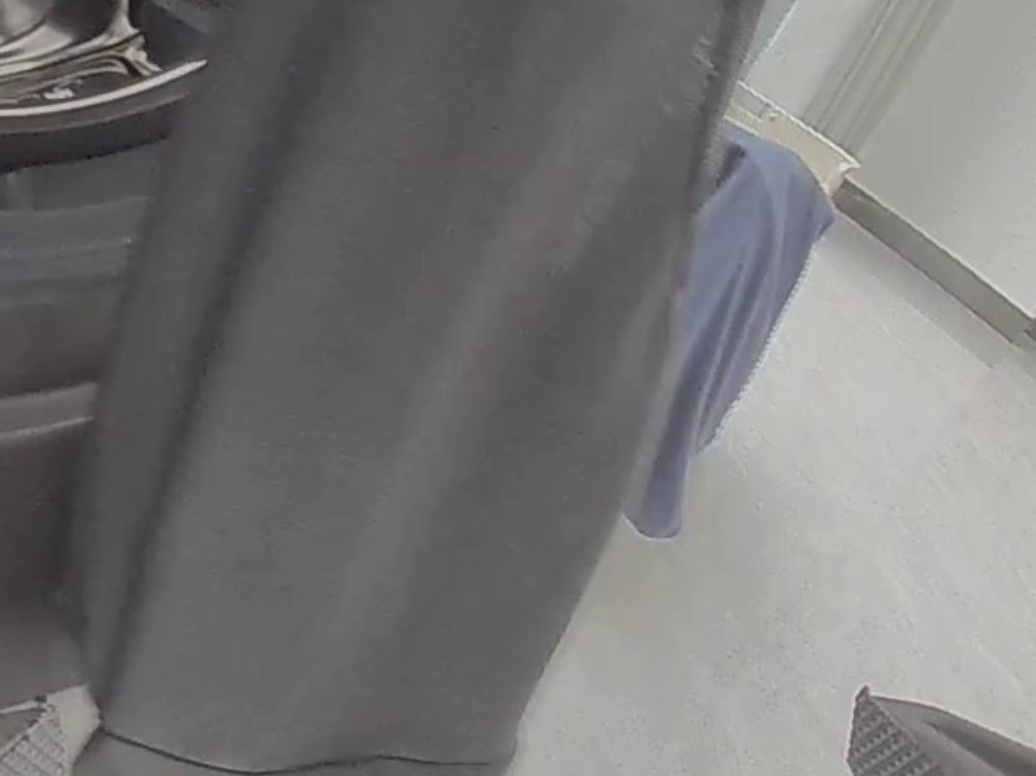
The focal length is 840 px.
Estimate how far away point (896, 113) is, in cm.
214.9
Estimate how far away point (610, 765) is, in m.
0.53
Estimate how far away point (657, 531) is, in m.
0.66
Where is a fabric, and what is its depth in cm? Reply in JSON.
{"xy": [381, 388], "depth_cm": 17.9}
